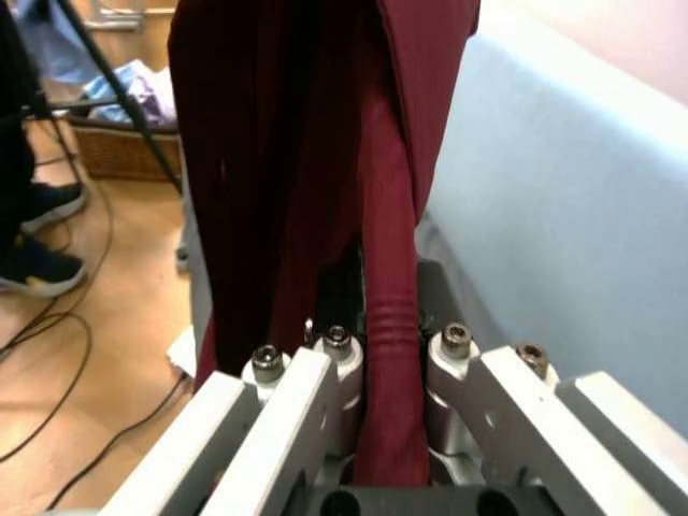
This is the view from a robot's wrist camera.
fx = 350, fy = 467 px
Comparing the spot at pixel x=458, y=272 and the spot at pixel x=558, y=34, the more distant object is the spot at pixel x=458, y=272.
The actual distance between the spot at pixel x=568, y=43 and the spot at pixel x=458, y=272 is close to three hundred ninety-two millimetres.
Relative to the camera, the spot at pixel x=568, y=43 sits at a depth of six hundred eight millimetres.
